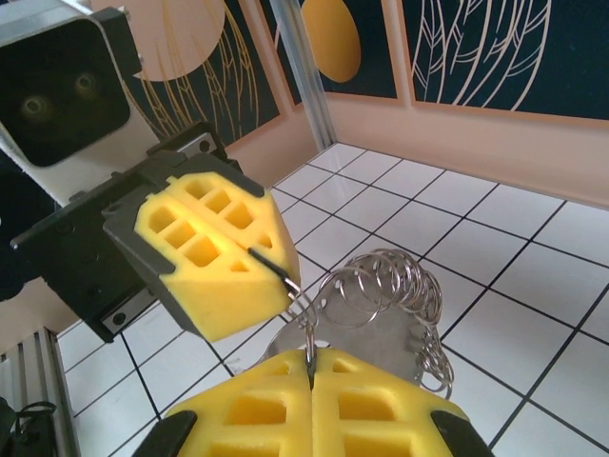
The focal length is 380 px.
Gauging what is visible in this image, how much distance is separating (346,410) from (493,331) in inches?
16.40

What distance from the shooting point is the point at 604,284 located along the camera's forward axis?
0.423 meters

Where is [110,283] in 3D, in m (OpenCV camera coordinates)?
(-0.083, 0.022, 0.160)

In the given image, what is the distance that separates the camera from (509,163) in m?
0.601

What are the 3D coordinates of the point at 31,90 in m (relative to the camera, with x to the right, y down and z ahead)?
(-0.088, -0.046, 0.120)

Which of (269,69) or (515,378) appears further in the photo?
(269,69)

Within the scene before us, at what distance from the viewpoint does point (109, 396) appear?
52.3 cm

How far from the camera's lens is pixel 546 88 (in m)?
0.495

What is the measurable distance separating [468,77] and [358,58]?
23.3cm

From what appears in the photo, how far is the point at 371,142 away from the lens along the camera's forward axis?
82.9 centimetres

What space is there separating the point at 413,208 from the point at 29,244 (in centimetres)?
57.3

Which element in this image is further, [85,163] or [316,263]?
[316,263]

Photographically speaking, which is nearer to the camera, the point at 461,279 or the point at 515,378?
the point at 515,378

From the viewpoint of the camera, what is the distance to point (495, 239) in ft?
1.714

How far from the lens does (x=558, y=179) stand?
1.811 feet

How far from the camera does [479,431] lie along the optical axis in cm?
35.2

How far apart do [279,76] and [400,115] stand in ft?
0.933

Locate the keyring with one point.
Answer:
(425, 297)
